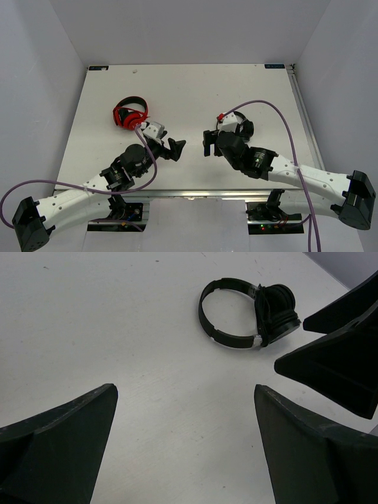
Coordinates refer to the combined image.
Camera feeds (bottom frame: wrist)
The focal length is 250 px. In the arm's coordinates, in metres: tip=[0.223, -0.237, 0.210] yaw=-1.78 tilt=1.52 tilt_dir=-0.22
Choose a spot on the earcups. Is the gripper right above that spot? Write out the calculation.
Earcups: pixel (277, 314)
Spot straight below the gripper: (153, 470)
Gap right in the picture ≈ 0.172 m
Gap up in the picture ≈ 0.237 m
Picture right, in the arm's axes = (cos(yaw), sin(yaw)) = (cos(-1.78), sin(-1.78)) = (-0.208, -0.978)
Picture up, in the arm's axes = (-sin(yaw), cos(yaw)) = (0.978, -0.208)
Move = gap right × picture right + gap up × picture up = 0.172 × (-0.208, -0.978) + 0.237 × (0.978, -0.208) = (0.196, -0.218) m
New position = tip + move = (0.223, -0.237) + (0.196, -0.218) = (0.419, -0.455) m
Length of the move = √(0.196² + (-0.218)²) = 0.293 m
Lined up (within 0.02 m)? 0.293 ≥ 0.02, so no
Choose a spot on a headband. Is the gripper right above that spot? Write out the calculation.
Headband: pixel (203, 316)
Spot straight below the gripper: (153, 470)
Gap right in the picture ≈ 0.057 m
Gap up in the picture ≈ 0.244 m
Picture right, in the arm's axes = (cos(yaw), sin(yaw)) = (cos(-1.78), sin(-1.78)) = (-0.208, -0.978)
Picture up, in the arm's axes = (-sin(yaw), cos(yaw)) = (0.978, -0.208)
Move = gap right × picture right + gap up × picture up = 0.057 × (-0.208, -0.978) + 0.244 × (0.978, -0.208) = (0.227, -0.106) m
New position = tip + move = (0.223, -0.237) + (0.227, -0.106) = (0.450, -0.343) m
Length of the move = √(0.227² + (-0.106)²) = 0.251 m
Lined up (within 0.02 m)? 0.251 ≥ 0.02, so no
